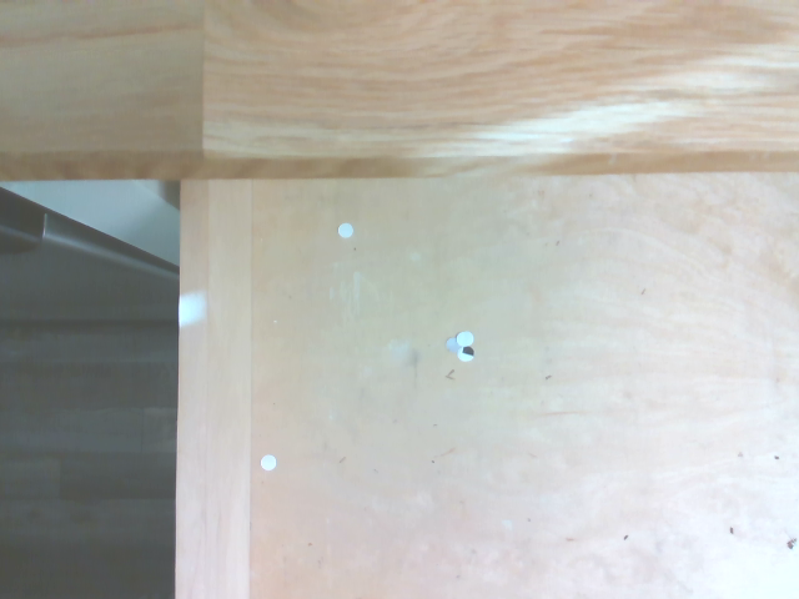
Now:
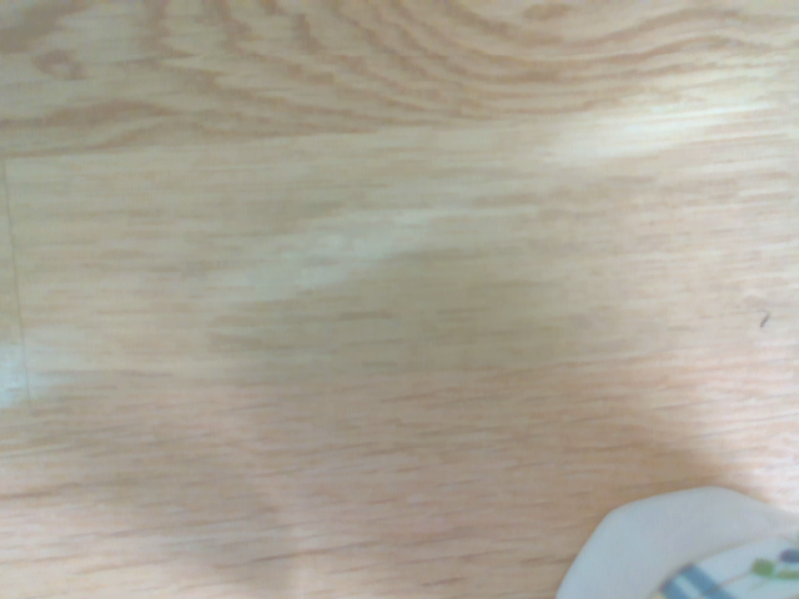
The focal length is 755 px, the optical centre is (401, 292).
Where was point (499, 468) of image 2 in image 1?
out of view
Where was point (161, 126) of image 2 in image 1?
out of view
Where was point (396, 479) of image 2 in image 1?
out of view
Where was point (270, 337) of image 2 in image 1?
out of view
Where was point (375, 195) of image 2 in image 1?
out of view
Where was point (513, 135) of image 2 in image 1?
out of view
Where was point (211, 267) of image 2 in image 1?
out of view
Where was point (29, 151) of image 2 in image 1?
out of view
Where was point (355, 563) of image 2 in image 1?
out of view
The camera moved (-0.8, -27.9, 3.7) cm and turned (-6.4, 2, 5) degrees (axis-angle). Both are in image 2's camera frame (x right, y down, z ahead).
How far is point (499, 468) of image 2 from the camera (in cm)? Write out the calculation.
Match in image 1: out of view, so can't triangulate
Depth ≈ 16.1 cm
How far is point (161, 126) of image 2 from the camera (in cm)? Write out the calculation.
Match in image 1: out of view, so can't triangulate
Depth ≈ 15.5 cm
